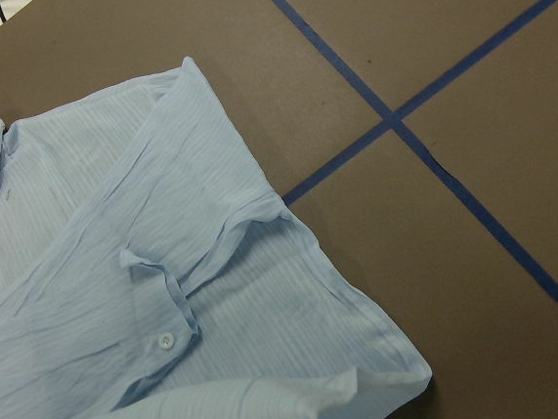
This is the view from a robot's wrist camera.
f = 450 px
Question: how far away is the spot at 279,373 from the camera in this shot
Measure in mm. A rough figure will do.
Answer: 338 mm

Question: Estimate depth: the spot at 535,346. Measure in mm. A rough figure will do.
Answer: 304 mm

Question: How far is the spot at 279,373 to the spot at 537,354, in mm? A rough figure will do.
Answer: 177 mm

Question: Depth of the spot at 537,354 from the viewer, in mm? A rough figure will do.
Answer: 303 mm

Question: Less than 200 mm from the camera: is that where the spot at 373,310 is? True or false?
Answer: false

Question: In this picture, how far from the camera is the spot at 45,192, in mm? A rough figure will do.
Answer: 442 mm

Question: What is the depth value of the spot at 0,56, in mm? A rough figure will do.
Answer: 516 mm

Question: Find the distance between the spot at 383,272 and the camera. Measure in mm. A rough figure will do.
Answer: 342 mm

